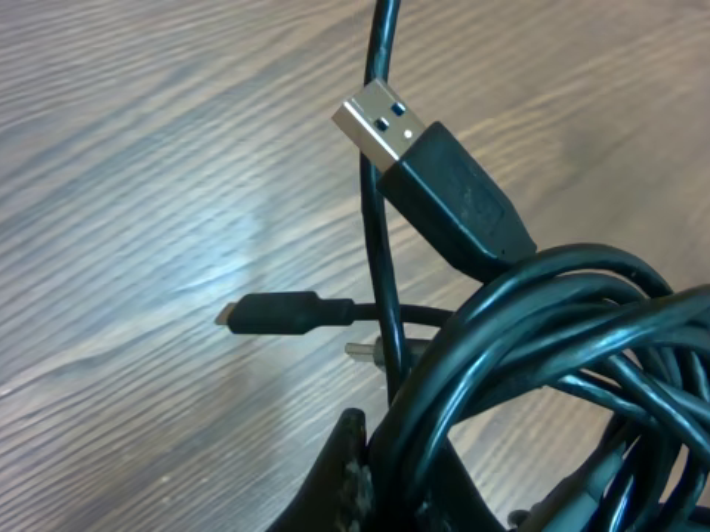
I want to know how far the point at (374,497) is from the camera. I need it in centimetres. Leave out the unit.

7.9

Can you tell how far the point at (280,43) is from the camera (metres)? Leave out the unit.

0.330

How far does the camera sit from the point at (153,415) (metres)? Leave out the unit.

0.267

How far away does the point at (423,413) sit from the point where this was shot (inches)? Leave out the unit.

3.3

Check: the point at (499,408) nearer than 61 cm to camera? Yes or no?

Yes

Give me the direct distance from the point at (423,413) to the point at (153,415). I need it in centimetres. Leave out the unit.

22.5

